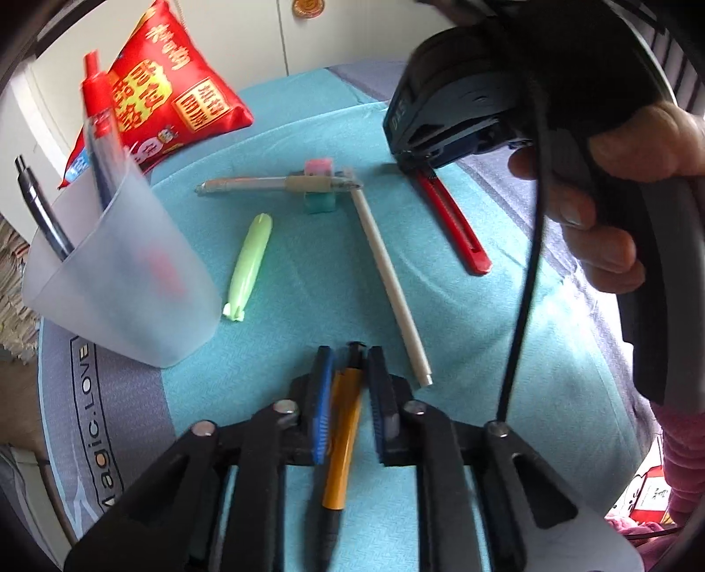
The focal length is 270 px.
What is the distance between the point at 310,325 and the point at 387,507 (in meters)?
0.100

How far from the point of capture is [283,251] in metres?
0.156

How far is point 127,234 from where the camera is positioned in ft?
0.209

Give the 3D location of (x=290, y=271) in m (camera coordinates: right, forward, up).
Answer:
(-0.036, 0.150, 0.009)

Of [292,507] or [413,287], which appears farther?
[413,287]

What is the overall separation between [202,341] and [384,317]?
0.099m

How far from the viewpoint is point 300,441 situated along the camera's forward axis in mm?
68

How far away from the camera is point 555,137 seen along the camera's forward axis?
0.063 m

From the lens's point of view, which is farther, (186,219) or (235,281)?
(186,219)

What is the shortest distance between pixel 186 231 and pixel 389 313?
0.152 metres

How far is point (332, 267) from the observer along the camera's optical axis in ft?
0.496

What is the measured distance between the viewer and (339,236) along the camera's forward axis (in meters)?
0.161

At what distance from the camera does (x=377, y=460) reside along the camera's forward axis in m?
0.104

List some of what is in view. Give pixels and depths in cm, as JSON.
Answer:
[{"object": "orange pen", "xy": [342, 440], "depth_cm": 10.4}]

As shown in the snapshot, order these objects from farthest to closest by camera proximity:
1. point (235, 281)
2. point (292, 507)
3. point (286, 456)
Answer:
1. point (235, 281)
2. point (292, 507)
3. point (286, 456)

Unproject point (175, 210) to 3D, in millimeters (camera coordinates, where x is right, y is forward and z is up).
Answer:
(-143, 175, 61)

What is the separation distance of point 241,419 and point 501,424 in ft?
0.370

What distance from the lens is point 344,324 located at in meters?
0.136
